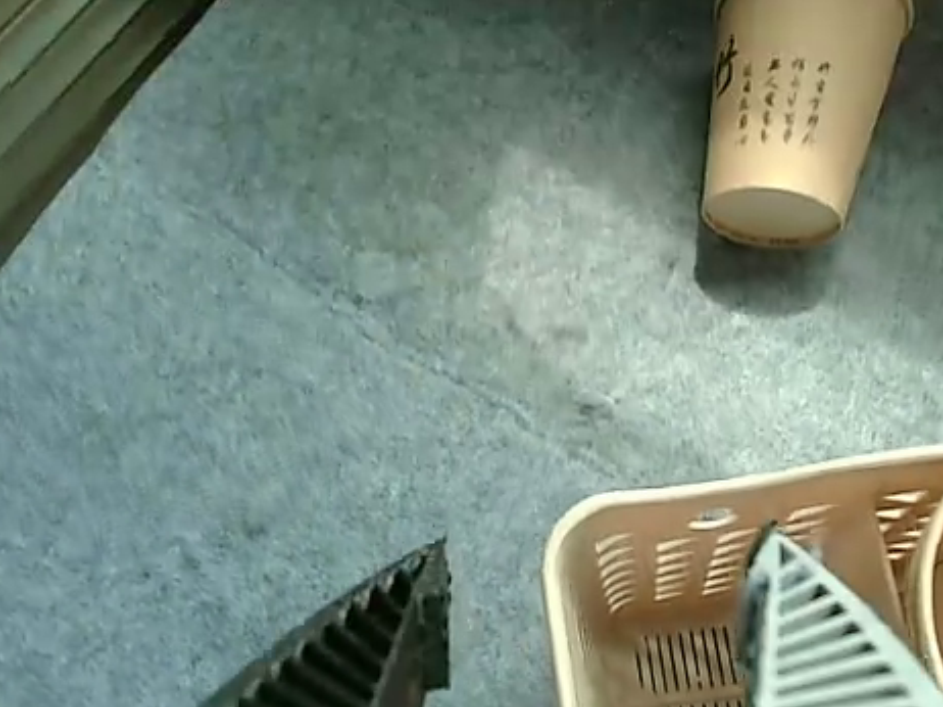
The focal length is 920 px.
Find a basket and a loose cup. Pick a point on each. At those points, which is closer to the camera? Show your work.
Basket: pixel (848, 536), depth ≈ 22.0 cm
Loose cup: pixel (799, 92), depth ≈ 33.3 cm
Comparison: 22.0 < 33.3
Closer to the camera: basket
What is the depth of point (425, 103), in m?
0.43
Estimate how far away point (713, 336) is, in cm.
37.2
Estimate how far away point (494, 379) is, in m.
0.38
